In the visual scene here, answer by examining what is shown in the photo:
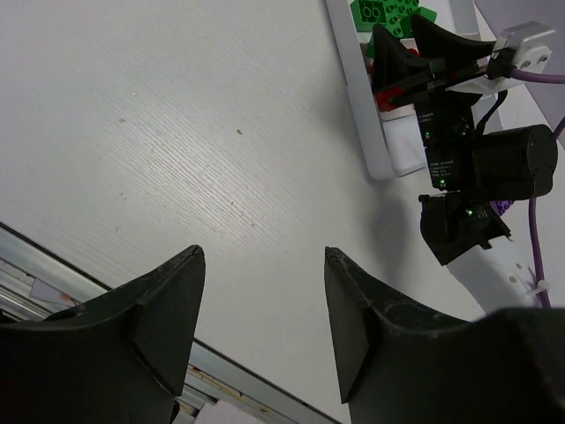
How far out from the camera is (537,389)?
33 millimetres

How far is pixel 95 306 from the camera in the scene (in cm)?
8.1

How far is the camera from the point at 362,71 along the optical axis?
1.410 ft

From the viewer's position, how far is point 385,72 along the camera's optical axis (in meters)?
0.406

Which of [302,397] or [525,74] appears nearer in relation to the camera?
[525,74]

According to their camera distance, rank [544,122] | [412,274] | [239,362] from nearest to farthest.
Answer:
[239,362] → [412,274] → [544,122]

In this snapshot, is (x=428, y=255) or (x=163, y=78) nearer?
(x=163, y=78)

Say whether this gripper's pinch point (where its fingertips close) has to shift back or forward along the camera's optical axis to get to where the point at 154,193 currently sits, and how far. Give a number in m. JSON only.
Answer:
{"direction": "forward", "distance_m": 0.196}

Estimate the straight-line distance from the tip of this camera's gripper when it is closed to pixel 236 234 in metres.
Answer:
0.238

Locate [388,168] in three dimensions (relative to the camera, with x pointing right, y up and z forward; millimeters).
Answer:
(144, 60, 441)

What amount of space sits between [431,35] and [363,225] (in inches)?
9.52

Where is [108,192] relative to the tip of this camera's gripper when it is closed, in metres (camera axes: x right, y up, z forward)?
(-0.153, 0.039, 0.176)

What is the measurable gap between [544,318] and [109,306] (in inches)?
3.23

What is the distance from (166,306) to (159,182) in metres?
0.270

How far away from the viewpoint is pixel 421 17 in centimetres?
40.7

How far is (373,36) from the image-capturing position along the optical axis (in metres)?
0.405

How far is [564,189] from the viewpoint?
732 mm

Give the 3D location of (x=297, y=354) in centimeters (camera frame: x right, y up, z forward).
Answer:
(2.6, -16.8, 41.6)

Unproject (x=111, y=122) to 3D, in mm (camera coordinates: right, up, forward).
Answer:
(-157, 89, 328)

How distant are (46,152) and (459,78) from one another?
0.391m

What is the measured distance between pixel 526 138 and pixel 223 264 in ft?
1.064

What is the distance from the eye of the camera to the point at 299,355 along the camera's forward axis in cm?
41.8

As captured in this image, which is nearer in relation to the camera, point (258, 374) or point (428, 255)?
point (258, 374)

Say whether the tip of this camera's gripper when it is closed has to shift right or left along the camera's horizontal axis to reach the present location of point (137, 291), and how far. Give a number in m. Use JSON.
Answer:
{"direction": "left", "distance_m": 0.032}

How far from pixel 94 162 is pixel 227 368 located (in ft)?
0.830

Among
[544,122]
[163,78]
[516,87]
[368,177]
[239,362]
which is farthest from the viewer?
[544,122]

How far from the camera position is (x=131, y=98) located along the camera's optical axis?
337 mm
